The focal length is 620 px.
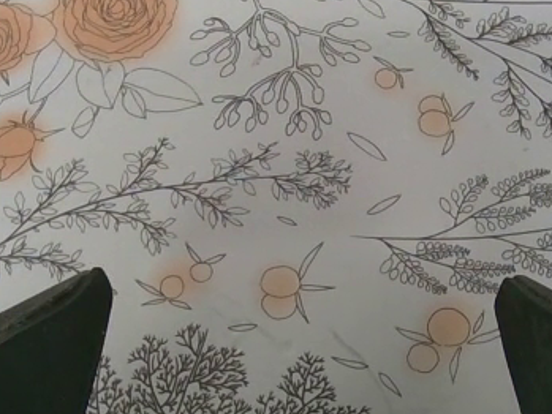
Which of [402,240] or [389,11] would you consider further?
[389,11]

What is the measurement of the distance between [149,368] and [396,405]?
0.220 feet

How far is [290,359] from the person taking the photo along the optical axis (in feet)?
0.55

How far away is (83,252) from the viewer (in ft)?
0.59

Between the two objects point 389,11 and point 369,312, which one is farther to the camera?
point 389,11

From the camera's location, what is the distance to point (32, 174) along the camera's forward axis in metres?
0.19

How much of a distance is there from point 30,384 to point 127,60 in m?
0.12

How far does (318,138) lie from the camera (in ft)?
0.61

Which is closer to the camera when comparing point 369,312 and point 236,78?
point 369,312

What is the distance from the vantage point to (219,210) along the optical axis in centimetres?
18.1

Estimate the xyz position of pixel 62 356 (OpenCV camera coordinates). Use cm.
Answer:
(-4.2, 3.0, 12.5)

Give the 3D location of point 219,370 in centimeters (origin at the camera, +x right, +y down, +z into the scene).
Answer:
(-1.5, 4.4, 16.9)

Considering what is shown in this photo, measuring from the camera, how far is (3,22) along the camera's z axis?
0.20 meters

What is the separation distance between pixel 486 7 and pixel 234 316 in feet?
0.41

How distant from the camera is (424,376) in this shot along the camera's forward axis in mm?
165

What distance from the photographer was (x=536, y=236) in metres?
0.17

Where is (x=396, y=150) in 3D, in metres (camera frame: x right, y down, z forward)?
(0.036, -0.017, 0.182)

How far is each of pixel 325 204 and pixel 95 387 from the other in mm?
81

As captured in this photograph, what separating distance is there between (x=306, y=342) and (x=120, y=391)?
0.169 feet

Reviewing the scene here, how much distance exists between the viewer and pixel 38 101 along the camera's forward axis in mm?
195

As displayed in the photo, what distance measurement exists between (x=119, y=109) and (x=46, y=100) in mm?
23
